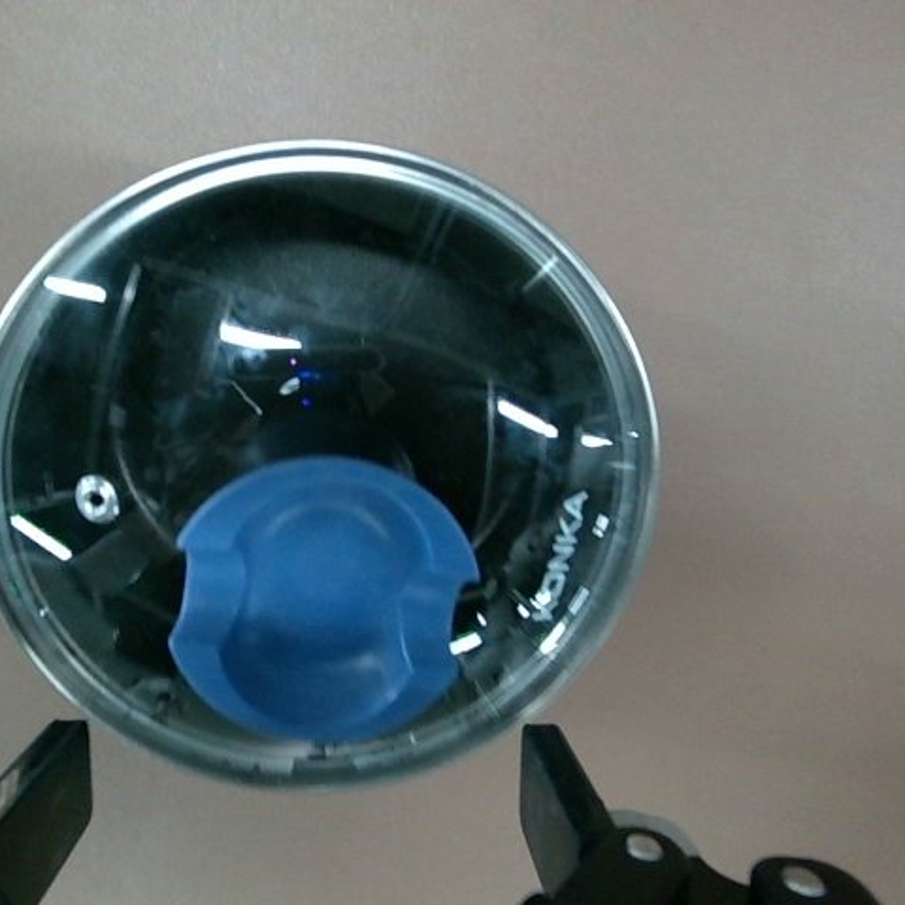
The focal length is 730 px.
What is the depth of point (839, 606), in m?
0.31
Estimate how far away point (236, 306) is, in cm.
16.8
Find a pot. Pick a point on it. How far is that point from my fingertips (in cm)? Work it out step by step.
Where the fingertips would meet: at (308, 737), depth ≈ 16.4 cm
Pot: at (308, 462), depth ≈ 14.1 cm
Forward = object depth − fingertip depth = 14.1 − 16.4 = -2.3 cm
Right of the fingertips ≈ 0.1 cm
Down from the fingertips ≈ -6.2 cm
Straight-line distance = √(forward² + right² + down²) = √((-2.3)² + 0.1² + (-6.2)²) = 6.6 cm
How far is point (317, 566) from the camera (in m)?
0.14
